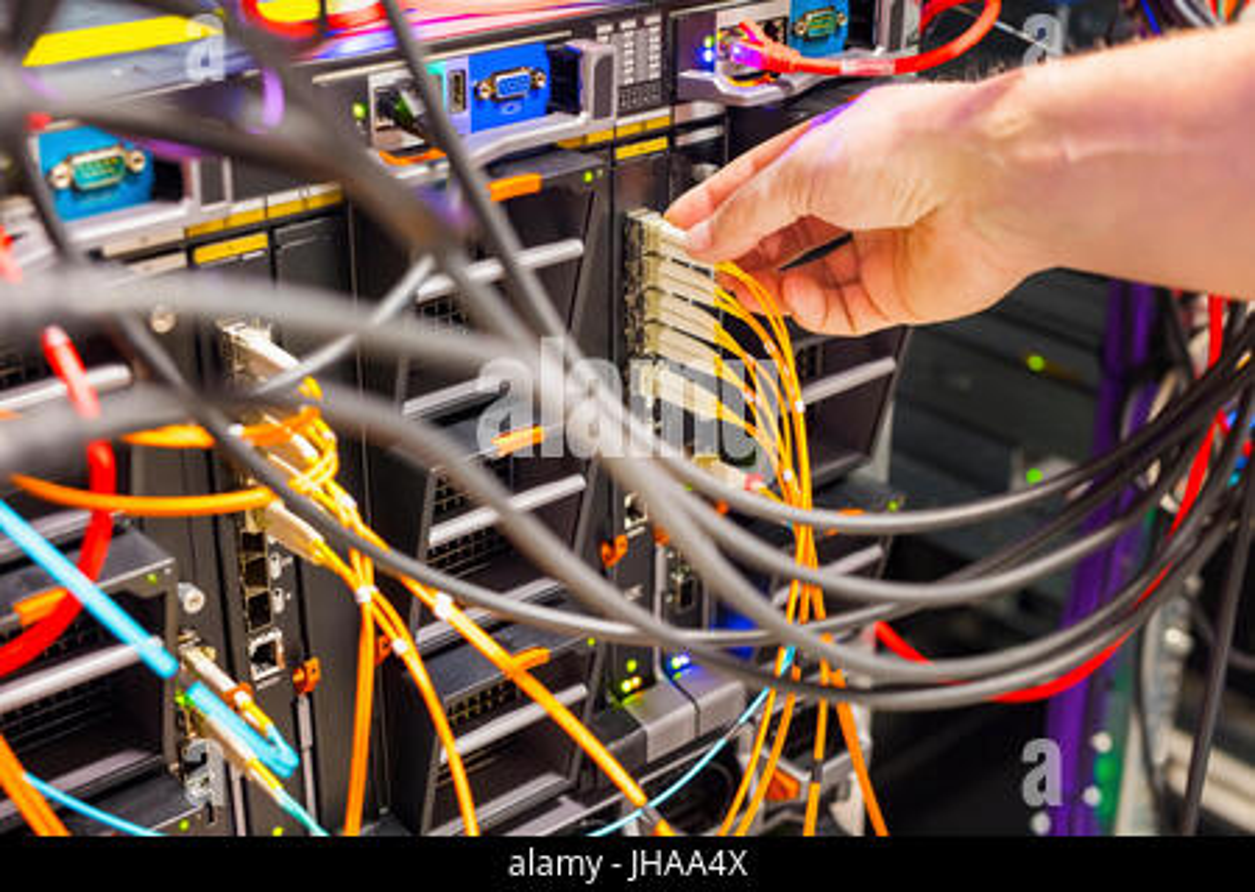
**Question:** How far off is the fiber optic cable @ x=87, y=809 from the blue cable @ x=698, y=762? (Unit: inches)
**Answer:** 12.5 inches.

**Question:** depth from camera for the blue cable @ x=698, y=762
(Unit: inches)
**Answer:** 41.9 inches.

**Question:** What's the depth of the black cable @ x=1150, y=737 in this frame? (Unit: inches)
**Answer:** 51.4 inches.

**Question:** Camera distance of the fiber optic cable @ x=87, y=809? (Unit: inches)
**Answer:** 33.5 inches.

